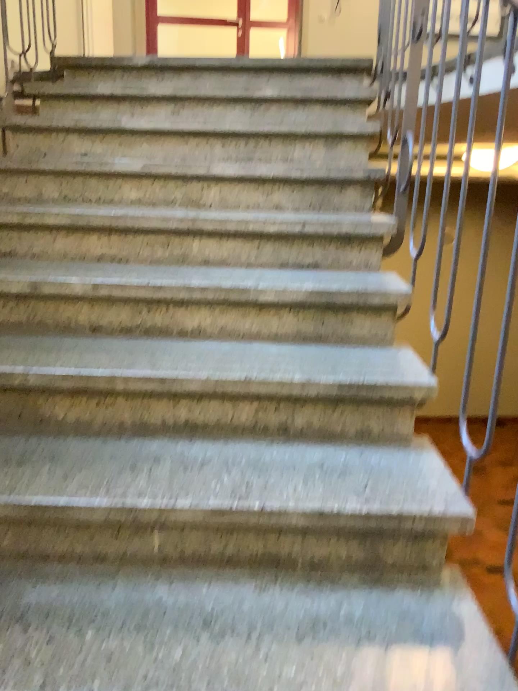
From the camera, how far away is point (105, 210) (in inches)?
85.2

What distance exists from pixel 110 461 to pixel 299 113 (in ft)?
6.03

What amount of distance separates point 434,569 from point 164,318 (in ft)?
3.13

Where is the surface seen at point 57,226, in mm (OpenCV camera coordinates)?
(-740, -408, 2109)

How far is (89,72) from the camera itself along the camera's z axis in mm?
2883

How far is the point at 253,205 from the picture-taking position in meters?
2.18

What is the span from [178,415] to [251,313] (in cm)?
40

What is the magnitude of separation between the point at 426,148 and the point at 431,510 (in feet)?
3.11

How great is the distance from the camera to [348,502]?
1.16 m

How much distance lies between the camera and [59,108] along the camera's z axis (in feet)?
8.62

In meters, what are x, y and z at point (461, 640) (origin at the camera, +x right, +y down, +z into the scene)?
(0.37, 0.55, 1.05)

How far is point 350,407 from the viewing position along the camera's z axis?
4.69 ft

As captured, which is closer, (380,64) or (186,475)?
(186,475)

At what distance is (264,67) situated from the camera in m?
2.64

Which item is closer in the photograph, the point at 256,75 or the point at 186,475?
the point at 186,475

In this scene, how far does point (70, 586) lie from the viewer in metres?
1.18

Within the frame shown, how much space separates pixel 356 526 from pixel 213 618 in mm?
327

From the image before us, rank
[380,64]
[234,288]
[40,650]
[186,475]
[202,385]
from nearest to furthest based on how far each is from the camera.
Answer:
[40,650] → [186,475] → [202,385] → [234,288] → [380,64]

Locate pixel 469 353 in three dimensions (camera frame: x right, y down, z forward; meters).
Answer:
(0.45, 0.03, 1.23)

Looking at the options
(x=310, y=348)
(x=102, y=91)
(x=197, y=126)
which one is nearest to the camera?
(x=310, y=348)

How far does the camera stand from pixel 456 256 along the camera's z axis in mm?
1476

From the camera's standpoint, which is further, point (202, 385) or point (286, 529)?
point (202, 385)

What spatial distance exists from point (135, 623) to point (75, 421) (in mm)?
540
